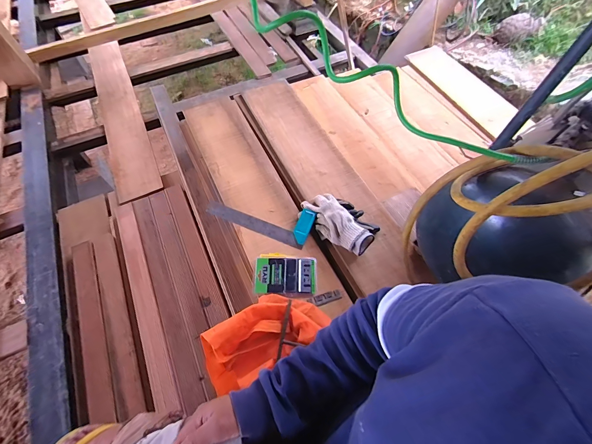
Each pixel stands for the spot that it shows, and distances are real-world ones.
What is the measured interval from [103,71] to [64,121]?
0.39m

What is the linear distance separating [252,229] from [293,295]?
0.715 feet

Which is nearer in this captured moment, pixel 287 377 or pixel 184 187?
pixel 287 377

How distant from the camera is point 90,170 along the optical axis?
215.0 centimetres

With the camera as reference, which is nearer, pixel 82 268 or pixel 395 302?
pixel 395 302

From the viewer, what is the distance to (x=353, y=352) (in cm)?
39.7

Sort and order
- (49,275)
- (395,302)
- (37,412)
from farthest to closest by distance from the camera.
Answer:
(49,275)
(37,412)
(395,302)

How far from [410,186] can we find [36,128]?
5.631 ft

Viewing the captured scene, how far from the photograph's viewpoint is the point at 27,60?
154.5 cm

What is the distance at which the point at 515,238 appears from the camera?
0.48 m

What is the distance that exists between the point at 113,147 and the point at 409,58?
1.47 metres

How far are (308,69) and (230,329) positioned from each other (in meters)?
1.68

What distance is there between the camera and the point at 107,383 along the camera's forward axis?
2.970 feet

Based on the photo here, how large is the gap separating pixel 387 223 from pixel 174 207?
84.6 cm

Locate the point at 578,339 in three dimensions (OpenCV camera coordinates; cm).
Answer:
(16.7, 7.0, 17.4)

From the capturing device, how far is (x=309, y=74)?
1.81 meters

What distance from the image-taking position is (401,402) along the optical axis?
0.23m

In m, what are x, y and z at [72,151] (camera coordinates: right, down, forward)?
(-1.177, -0.374, 1.560)

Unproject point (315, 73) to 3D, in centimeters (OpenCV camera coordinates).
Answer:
(11.7, -90.1, 180.0)

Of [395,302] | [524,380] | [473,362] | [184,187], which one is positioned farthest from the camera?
[184,187]

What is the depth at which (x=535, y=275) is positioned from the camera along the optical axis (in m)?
0.49

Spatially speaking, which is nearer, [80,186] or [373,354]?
[373,354]

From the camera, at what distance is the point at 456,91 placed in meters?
1.22
